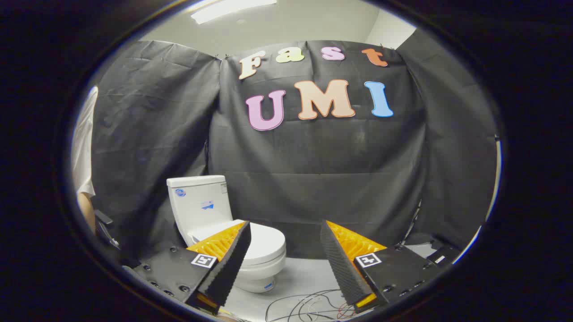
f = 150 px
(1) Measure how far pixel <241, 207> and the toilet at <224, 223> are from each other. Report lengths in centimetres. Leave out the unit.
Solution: 23.0
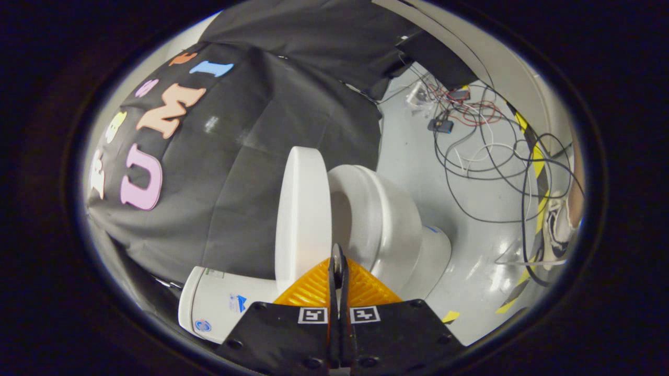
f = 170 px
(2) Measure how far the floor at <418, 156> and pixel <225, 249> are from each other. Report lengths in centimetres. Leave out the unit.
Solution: 91.0
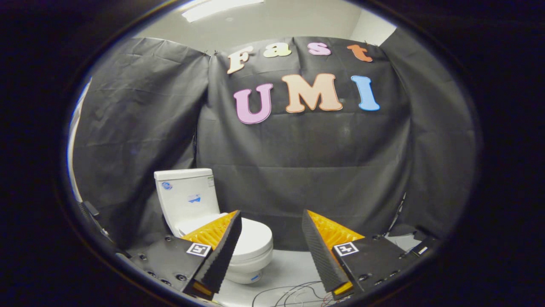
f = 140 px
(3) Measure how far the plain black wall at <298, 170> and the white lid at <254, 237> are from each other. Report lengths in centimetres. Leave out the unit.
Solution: 50.1
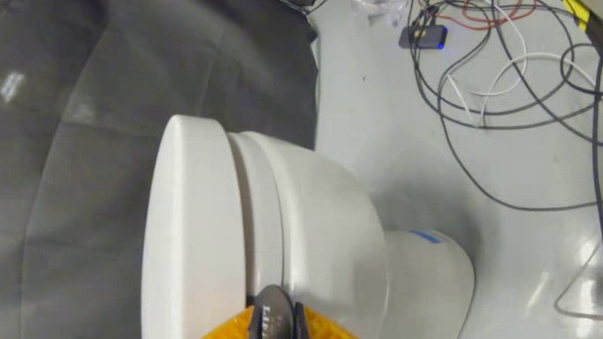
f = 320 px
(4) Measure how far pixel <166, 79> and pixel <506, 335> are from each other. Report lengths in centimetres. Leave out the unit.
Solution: 94.2
